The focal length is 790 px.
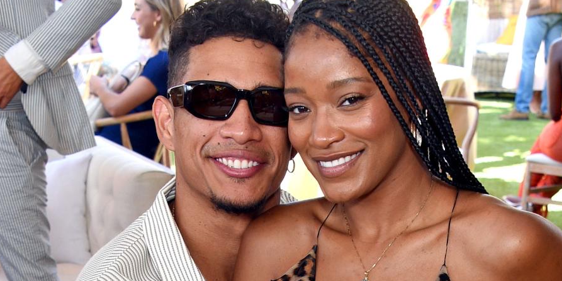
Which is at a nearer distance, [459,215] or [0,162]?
[459,215]

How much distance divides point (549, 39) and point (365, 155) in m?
9.90

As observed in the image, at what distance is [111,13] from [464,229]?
6.57 ft

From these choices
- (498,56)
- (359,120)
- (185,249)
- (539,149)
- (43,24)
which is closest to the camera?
(359,120)

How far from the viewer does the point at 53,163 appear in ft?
14.7

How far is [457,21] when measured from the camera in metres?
14.9

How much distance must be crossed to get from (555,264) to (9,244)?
221 cm

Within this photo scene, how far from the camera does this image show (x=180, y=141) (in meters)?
2.15

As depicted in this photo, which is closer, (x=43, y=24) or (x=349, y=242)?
(x=349, y=242)

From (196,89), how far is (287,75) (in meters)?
0.38

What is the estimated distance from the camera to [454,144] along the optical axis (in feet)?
5.78

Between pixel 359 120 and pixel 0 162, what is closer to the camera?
pixel 359 120

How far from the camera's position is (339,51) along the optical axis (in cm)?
167

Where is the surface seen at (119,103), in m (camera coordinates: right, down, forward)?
(-1.11, -0.26, 5.56)

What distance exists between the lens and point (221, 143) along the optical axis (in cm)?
206

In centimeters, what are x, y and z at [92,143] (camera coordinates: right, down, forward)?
(-78, 1, 335)

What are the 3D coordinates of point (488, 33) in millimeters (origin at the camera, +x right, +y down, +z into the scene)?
(3836, -1997, 14573)

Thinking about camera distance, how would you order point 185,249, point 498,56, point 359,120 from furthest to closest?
point 498,56 > point 185,249 > point 359,120

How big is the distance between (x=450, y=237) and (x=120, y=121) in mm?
4174

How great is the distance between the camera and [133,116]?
5584 mm

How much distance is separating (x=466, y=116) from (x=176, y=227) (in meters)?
4.96

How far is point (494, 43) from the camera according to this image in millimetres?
14578

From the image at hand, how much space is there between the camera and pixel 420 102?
5.66 feet
